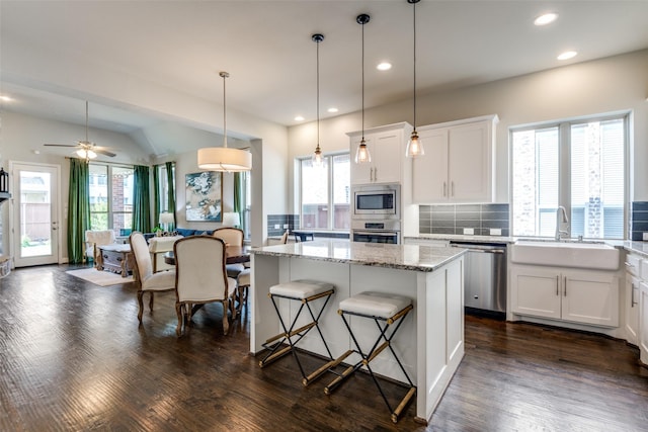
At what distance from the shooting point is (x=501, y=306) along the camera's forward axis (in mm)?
3596

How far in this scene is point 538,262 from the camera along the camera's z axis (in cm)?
336

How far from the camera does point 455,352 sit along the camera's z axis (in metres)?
2.45

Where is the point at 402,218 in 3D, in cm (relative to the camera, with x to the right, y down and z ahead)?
(105, 3, 421)

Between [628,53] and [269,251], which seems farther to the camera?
[628,53]

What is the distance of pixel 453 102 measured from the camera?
432 cm

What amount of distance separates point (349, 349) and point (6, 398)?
2.37 metres

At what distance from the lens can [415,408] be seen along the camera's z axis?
199 cm

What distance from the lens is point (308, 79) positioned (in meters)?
4.00

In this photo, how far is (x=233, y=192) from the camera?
7.28 metres

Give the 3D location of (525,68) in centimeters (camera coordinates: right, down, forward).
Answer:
(235, -172, 367)

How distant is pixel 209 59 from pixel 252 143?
2.31m

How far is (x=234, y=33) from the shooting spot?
9.77ft

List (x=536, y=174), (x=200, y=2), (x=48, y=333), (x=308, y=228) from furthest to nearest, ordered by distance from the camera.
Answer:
(x=308, y=228)
(x=536, y=174)
(x=48, y=333)
(x=200, y=2)

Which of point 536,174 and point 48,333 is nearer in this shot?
point 48,333

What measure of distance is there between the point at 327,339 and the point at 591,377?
199cm

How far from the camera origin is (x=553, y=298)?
331 centimetres

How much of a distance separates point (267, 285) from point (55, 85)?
306 cm

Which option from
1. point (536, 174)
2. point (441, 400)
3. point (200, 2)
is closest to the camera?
point (441, 400)

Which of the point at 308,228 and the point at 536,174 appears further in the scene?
the point at 308,228

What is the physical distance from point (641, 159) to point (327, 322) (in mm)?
3630

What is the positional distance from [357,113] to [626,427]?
4.64 meters

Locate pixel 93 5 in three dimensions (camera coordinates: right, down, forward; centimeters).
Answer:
(-187, -171, 255)
